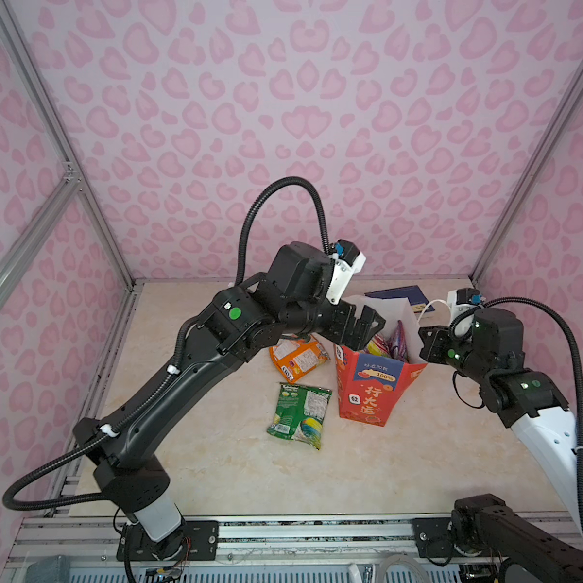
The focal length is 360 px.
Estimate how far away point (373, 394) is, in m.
0.81
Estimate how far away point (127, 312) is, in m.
1.17
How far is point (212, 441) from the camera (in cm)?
88.5
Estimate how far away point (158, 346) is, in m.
1.06
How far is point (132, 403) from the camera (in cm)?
42.5
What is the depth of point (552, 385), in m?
0.51
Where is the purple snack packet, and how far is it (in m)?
(398, 347), 0.843 m
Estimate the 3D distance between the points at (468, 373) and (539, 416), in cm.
13.7
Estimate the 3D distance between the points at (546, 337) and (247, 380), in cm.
80.6
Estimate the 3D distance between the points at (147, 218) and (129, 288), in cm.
29.0
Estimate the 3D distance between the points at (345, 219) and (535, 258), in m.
0.53
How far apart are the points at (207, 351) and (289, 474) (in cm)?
54.1
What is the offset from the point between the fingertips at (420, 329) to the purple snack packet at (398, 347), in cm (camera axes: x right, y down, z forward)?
-2.3, 4.6, 7.8
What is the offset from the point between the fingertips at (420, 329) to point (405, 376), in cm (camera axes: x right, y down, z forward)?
-3.8, 9.4, -2.3
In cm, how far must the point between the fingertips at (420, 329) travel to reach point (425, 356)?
11.1
